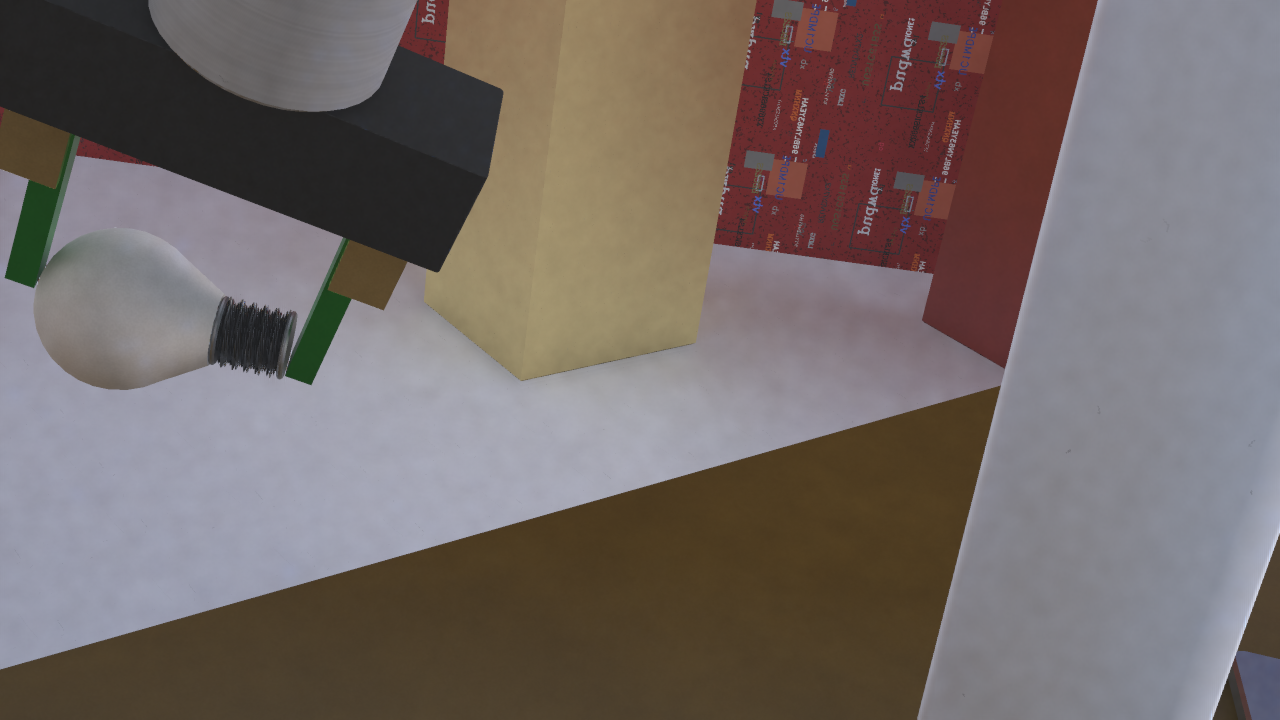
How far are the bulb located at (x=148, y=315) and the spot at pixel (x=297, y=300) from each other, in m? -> 2.11 m
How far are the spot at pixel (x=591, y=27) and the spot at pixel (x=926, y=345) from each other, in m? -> 0.96 m
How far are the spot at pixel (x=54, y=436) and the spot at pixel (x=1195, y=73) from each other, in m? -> 2.02 m
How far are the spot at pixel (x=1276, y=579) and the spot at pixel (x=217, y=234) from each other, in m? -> 2.22 m
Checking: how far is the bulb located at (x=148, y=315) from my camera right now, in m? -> 0.50 m
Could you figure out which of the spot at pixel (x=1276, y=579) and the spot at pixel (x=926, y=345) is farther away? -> the spot at pixel (x=926, y=345)
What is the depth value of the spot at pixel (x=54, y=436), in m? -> 2.08 m
